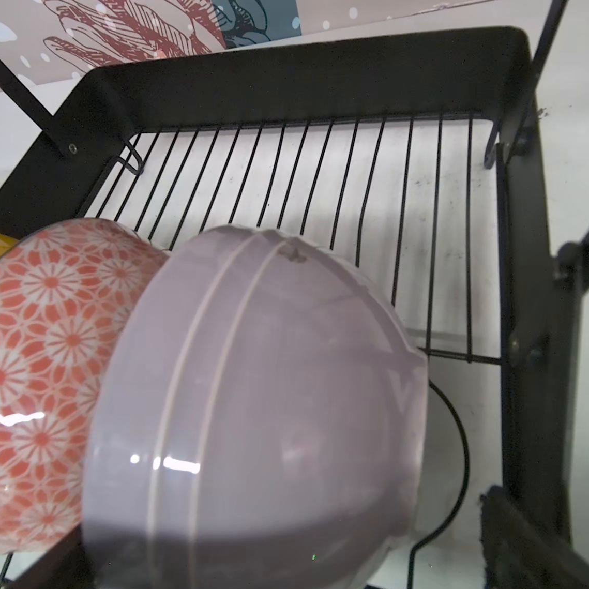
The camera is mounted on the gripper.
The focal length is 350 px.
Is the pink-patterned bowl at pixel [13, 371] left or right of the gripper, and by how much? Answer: Roughly 2.9 inches to the left for the pink-patterned bowl.
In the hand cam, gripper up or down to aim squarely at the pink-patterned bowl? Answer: Shift up, then it points at the pink-patterned bowl.
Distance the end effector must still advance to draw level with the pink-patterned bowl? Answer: About 0.4 inches.
